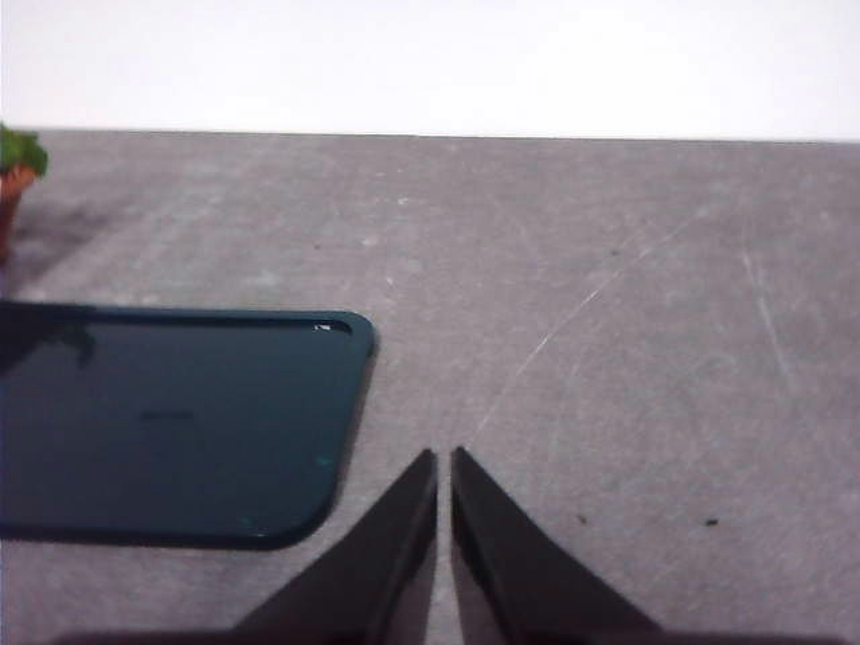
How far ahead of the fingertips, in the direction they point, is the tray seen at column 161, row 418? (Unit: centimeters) 15.8
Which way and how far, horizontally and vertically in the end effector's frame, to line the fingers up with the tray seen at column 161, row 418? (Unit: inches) left by 5.4, then down by 3.2
